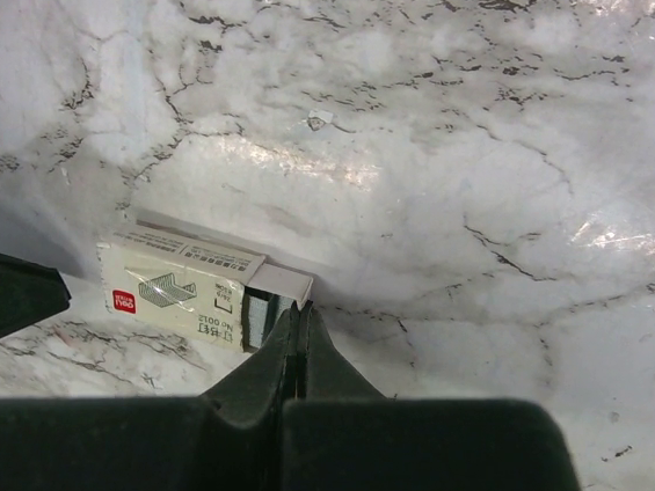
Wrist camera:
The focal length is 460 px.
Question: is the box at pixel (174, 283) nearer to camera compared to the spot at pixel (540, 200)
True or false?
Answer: False.

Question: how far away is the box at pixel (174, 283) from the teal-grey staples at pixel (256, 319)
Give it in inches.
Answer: Approx. 1.2 inches.

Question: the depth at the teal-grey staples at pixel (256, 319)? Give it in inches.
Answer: Approx. 5.7 inches.

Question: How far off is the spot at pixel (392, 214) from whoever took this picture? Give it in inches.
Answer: Approx. 5.2 inches.

